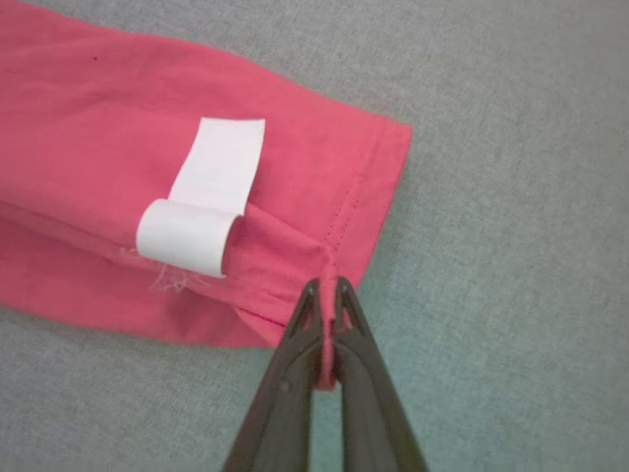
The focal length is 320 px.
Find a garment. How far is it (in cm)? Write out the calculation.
Location: (58, 103)
Edge pixels: (95, 328), (164, 38)
Span in pixels = sqrt((164 - 95)**2 + (328 - 38)**2) = 298 px
Physical span ~ 13.0 cm
Distance = focal length * physical span / span in pixels = 320 * 13.0 / 298 = 14.0 cm
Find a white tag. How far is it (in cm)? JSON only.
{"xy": [236, 138], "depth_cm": 12.1}
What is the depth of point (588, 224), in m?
0.17
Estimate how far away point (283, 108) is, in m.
0.14
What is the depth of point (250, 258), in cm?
11.5
